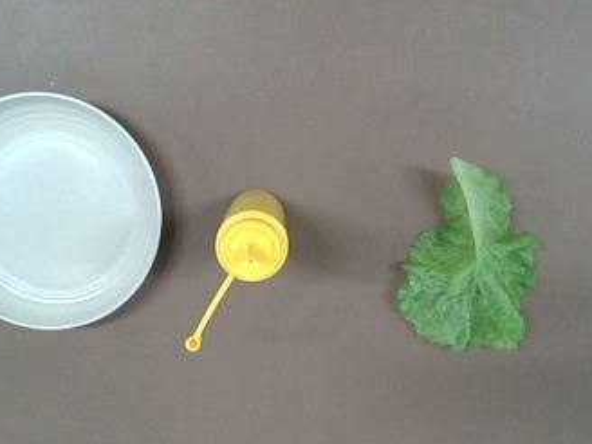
please estimate depth for the spot at (403, 259)
(in cm) -> From the viewpoint of this photo, the spot at (403, 259) is 60.0 cm away.
How far does the camera sit from the spot at (544, 231) (cm)? -> The distance between the lens and the spot at (544, 231) is 59.4 cm.
Need the farther of the spot at (349, 123) and the spot at (231, 262) from the camera. -> From the camera's viewpoint, the farther of the spot at (349, 123) and the spot at (231, 262) is the spot at (349, 123).
